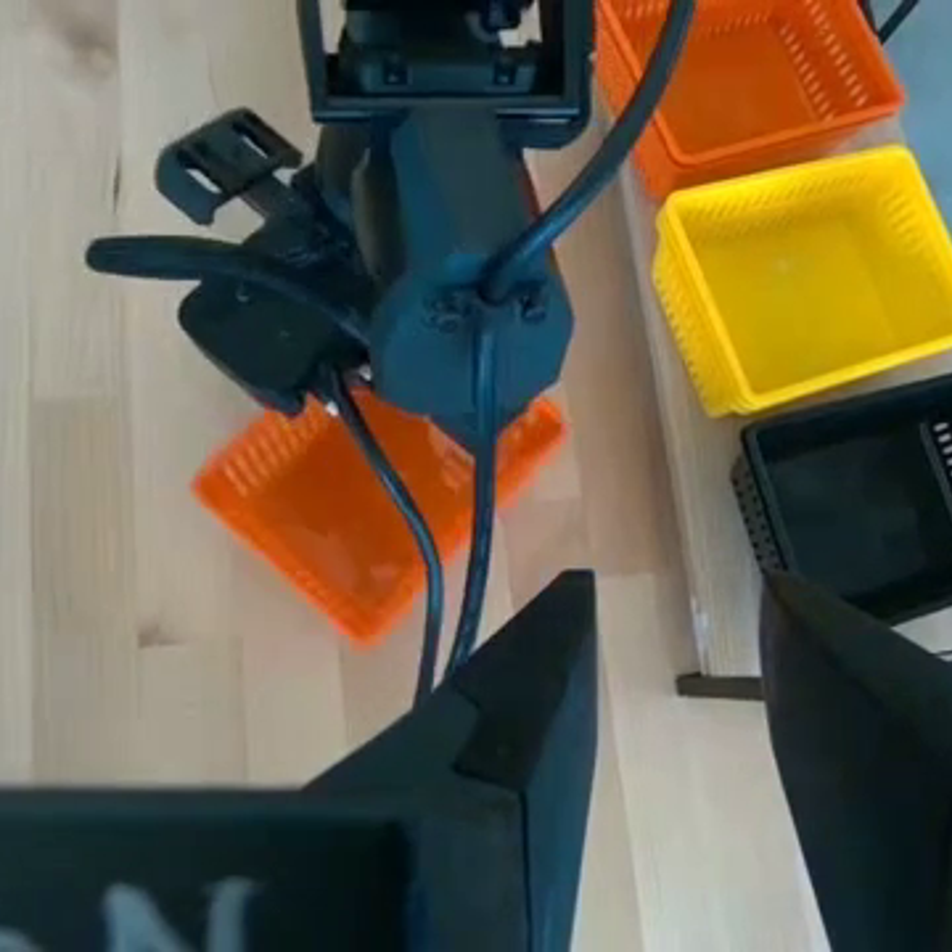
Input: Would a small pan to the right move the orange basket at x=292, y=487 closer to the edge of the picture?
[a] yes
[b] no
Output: [a]
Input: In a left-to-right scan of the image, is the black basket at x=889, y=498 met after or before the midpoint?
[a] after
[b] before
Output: [a]
